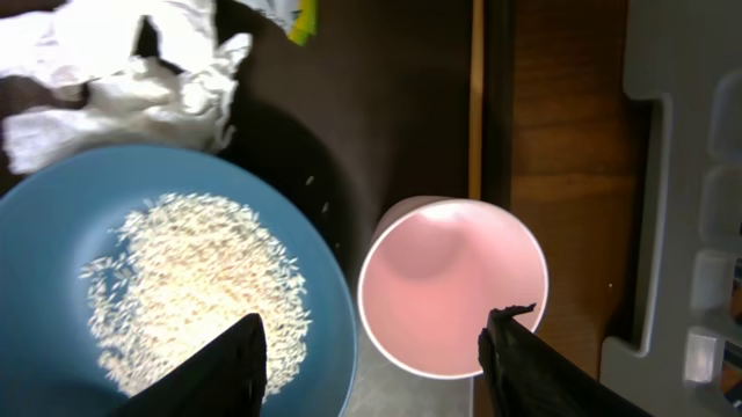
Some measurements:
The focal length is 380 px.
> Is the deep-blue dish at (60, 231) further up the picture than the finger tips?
Yes.
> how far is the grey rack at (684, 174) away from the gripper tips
Distance is 192 millimeters.
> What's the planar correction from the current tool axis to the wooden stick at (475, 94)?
In gripper coordinates, pointing the fingers straight at the wooden stick at (475, 94) calls for a shift of 64 millimeters right and 39 millimeters up.
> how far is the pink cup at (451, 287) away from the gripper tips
Distance is 128 millimeters.
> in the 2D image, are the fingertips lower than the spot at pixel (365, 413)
No.
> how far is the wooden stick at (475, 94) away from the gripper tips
Distance is 177 millimeters.
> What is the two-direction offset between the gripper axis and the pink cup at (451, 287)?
To line the gripper up with the pink cup at (451, 287) in its own frame, it should move 47 millimeters right and 59 millimeters down.
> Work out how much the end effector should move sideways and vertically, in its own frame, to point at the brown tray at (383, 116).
The alignment correction needed for the brown tray at (383, 116) in the end effector's frame is 8 millimeters right and 27 millimeters up.
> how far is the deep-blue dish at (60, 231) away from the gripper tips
Distance is 204 millimeters.
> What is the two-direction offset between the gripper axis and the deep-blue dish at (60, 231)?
To line the gripper up with the deep-blue dish at (60, 231) in its own frame, it should move 171 millimeters left and 27 millimeters down.
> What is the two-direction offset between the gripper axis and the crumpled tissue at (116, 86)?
It's 130 millimeters left and 48 millimeters up in the gripper's frame.
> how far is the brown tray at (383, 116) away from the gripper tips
Distance is 157 millimeters.
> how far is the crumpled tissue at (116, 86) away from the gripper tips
Distance is 188 millimeters.
